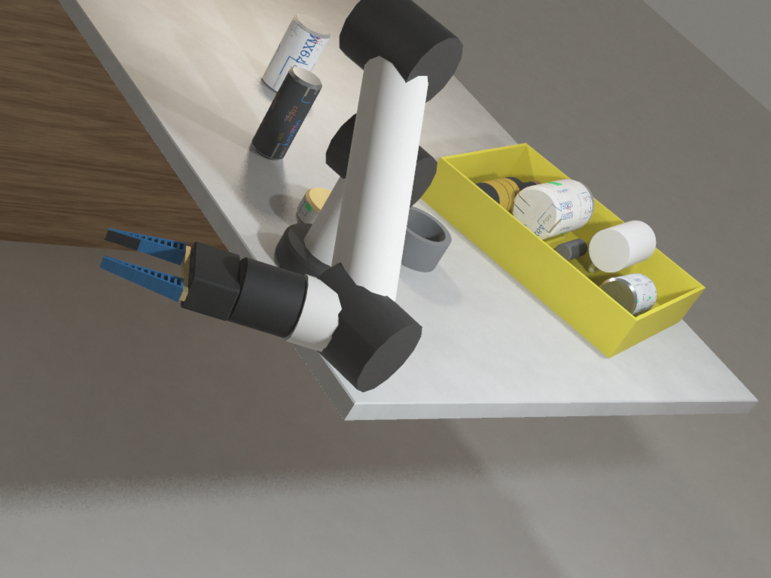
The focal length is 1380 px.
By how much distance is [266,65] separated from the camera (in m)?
2.311

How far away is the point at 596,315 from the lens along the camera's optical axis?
81.06 inches

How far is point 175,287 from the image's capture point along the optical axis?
139.0 cm

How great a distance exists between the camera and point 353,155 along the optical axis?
1.521 metres

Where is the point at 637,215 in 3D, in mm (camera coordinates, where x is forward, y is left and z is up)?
(4770, -868, 253)

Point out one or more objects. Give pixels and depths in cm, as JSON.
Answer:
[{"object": "mug", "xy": [621, 246], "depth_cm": 219.0}]

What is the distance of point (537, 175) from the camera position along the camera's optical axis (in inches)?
94.39

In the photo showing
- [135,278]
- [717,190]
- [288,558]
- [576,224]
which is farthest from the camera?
[717,190]

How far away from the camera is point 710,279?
462.3 centimetres

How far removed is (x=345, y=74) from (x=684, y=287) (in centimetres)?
69.9

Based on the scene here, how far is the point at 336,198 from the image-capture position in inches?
68.90

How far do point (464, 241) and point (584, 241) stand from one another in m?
0.320

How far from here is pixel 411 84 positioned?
153.4 cm

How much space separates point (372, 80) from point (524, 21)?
4.656m

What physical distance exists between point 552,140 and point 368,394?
3.432m

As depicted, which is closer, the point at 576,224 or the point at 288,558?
the point at 576,224

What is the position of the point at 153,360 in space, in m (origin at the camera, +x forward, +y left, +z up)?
(2.709, 0.453, -0.139)

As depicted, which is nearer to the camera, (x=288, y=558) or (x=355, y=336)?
(x=355, y=336)
